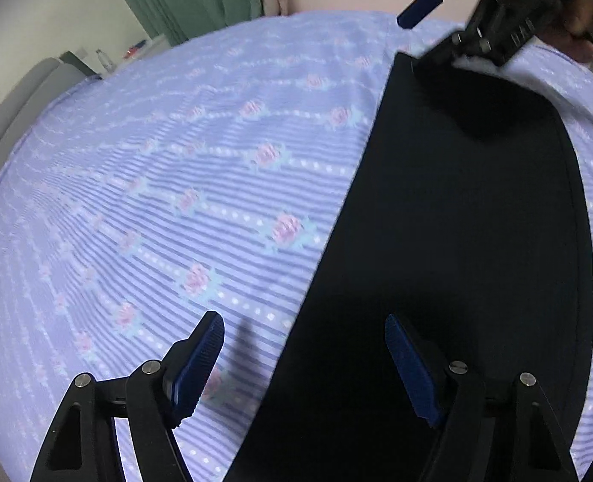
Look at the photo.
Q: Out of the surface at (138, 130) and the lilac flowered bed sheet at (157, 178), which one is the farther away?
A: the surface at (138, 130)
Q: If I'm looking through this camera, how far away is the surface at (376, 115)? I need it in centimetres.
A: about 19.0 centimetres
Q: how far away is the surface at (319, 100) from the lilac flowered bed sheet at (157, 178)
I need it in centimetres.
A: about 17.3 centimetres
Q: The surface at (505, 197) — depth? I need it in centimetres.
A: about 13.3 centimetres
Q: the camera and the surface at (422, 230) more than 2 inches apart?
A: yes
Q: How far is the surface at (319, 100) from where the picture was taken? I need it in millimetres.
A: about 222 millimetres
